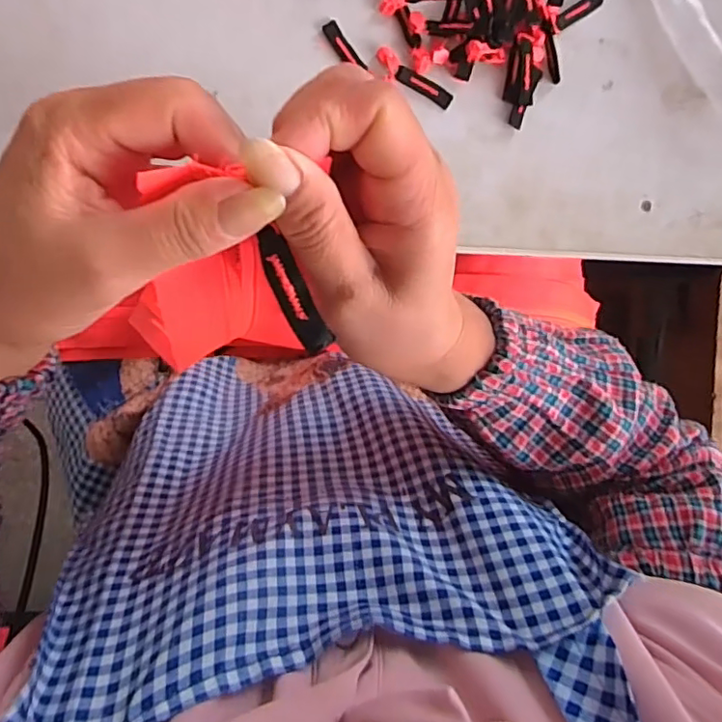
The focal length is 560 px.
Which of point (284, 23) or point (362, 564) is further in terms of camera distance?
point (284, 23)

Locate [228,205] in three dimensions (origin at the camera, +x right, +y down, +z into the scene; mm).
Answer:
(-41, -49, 175)

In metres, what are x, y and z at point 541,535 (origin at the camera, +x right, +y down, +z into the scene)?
(0.086, 0.083, 0.266)

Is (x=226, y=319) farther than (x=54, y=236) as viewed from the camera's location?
Yes

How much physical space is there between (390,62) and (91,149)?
315 mm

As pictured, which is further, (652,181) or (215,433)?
(652,181)

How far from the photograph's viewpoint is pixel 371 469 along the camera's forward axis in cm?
33.2

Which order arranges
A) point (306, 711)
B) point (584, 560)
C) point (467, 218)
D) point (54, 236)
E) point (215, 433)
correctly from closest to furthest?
1. point (54, 236)
2. point (306, 711)
3. point (584, 560)
4. point (215, 433)
5. point (467, 218)

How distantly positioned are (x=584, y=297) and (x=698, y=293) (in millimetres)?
221

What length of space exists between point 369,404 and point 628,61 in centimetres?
34.1

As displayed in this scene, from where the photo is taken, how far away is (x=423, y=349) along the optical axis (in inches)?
9.20

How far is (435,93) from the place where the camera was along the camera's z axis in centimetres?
43.2

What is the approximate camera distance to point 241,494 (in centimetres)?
30.7

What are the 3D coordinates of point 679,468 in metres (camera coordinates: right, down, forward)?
(0.173, 0.059, 0.305)

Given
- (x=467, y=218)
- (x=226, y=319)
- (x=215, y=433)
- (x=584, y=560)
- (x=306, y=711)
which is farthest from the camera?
(x=467, y=218)

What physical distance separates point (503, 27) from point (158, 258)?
36.2cm

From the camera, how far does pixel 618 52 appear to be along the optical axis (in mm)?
438

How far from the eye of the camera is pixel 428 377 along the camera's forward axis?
0.826 feet

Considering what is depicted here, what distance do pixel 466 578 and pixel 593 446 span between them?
0.095m

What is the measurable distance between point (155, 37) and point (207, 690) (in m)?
0.434

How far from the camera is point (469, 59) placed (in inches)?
16.56

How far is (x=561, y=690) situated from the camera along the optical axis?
0.698 feet

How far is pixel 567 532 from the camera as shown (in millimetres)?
285
